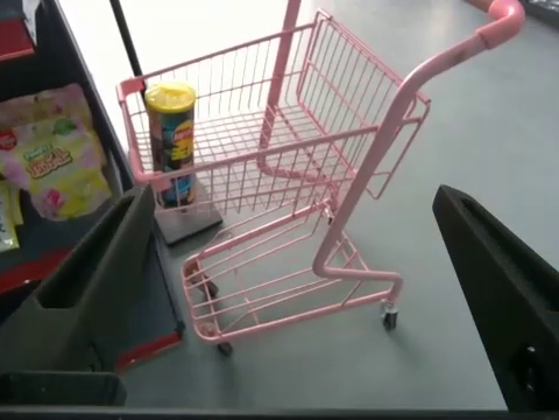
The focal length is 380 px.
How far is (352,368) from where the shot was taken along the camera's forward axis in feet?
3.64

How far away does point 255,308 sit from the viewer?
1189 mm

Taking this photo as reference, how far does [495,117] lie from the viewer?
73.45 inches

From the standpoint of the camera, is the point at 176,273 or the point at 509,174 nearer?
the point at 176,273

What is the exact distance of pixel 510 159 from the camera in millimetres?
1692

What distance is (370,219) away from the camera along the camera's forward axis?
1.45 m

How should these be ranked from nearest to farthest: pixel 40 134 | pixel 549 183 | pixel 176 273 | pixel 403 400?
pixel 40 134, pixel 403 400, pixel 176 273, pixel 549 183

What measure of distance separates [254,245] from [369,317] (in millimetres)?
451

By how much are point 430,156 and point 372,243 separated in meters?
0.55

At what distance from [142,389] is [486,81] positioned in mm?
2124

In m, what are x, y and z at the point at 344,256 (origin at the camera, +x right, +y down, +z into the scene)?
(0.224, 0.163, 1.368)

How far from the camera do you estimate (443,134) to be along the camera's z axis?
5.812 feet

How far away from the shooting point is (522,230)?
145.3 centimetres

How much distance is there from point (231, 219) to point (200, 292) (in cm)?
35.4

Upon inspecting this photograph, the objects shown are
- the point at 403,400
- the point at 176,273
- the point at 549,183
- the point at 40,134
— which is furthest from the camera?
the point at 549,183

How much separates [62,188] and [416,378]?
103.0 cm

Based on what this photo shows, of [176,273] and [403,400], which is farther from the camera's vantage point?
[176,273]

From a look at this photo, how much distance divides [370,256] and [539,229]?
664mm

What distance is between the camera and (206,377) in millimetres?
1069

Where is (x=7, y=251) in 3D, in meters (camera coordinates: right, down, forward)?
(-0.532, 0.081, 0.722)

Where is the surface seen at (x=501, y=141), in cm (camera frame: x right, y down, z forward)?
(99.0, -30.6, 176.0)

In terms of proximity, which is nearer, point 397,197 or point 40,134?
point 40,134

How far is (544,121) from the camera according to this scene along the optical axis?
72.91 inches
